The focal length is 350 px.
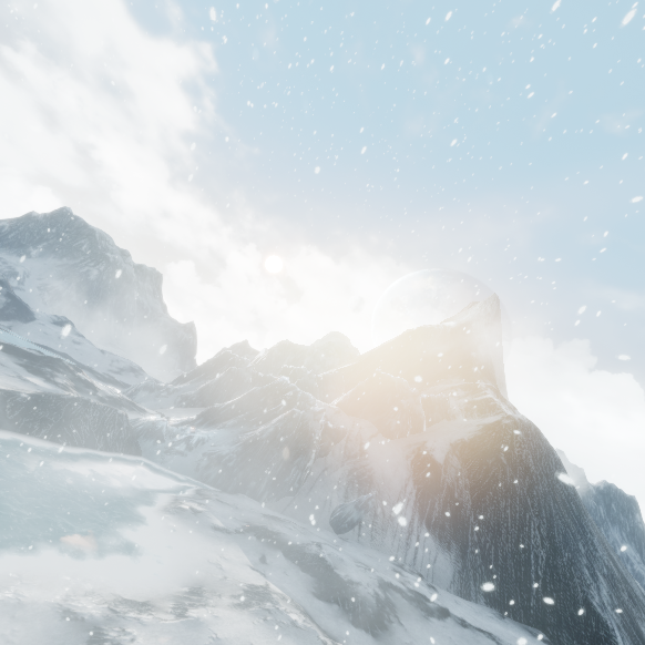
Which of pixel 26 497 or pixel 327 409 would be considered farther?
pixel 327 409

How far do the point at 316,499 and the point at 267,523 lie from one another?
5.81 m

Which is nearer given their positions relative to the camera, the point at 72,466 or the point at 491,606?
the point at 72,466

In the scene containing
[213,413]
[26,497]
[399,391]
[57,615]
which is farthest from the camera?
[399,391]

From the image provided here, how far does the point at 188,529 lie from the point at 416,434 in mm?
17558

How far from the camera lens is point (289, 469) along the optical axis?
17461mm

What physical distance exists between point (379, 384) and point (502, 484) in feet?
32.7

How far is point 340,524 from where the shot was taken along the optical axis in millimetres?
15857

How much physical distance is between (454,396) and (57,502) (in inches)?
1142

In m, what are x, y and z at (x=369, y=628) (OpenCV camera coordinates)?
(1.09, 7.00, 8.23)

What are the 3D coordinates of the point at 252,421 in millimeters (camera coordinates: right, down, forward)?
(-3763, 5452, 19515)

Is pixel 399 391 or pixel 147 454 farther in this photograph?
pixel 399 391

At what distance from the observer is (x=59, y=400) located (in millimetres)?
12388

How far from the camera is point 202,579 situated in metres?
7.23

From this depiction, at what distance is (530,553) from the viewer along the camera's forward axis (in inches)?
665

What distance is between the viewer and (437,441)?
22.7 meters

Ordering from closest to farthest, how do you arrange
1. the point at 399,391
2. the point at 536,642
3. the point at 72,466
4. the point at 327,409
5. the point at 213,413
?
the point at 72,466 < the point at 536,642 < the point at 213,413 < the point at 327,409 < the point at 399,391

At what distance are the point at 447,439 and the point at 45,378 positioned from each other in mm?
22657

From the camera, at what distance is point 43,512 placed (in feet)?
25.0

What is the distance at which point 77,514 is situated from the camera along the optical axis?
8.15m

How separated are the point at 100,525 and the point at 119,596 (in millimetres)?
3011

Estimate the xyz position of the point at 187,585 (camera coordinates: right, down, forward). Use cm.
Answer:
(-247, 489, 677)

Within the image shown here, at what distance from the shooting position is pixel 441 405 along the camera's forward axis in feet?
90.8
